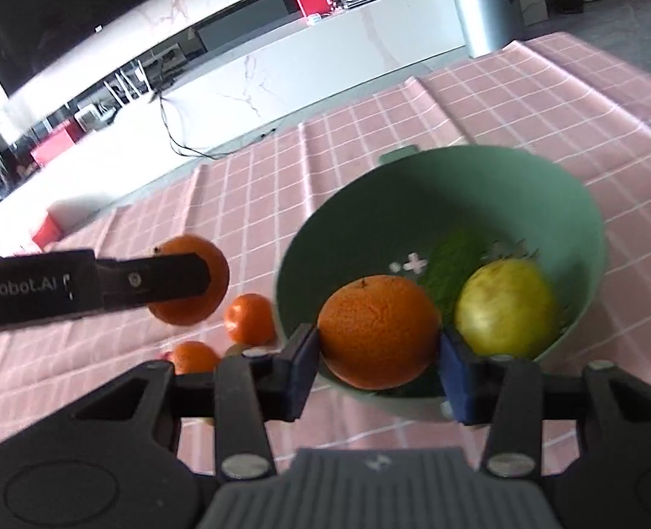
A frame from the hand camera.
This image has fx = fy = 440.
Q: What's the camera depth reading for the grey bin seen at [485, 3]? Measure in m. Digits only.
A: 1.309
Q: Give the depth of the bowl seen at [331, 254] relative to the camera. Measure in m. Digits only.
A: 0.321
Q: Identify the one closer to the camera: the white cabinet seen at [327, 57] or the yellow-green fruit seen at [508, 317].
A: yellow-green fruit
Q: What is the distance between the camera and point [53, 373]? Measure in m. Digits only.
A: 0.452
